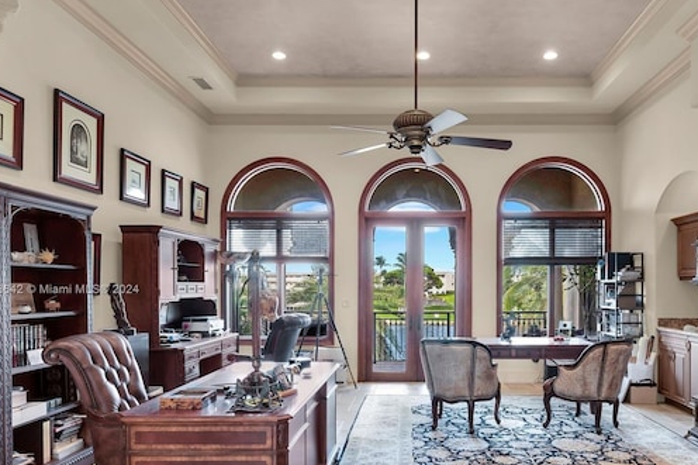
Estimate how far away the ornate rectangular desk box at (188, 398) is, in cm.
260.4
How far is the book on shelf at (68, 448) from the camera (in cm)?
391.3
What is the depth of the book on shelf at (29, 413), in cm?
351.2
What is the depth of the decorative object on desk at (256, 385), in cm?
265.4
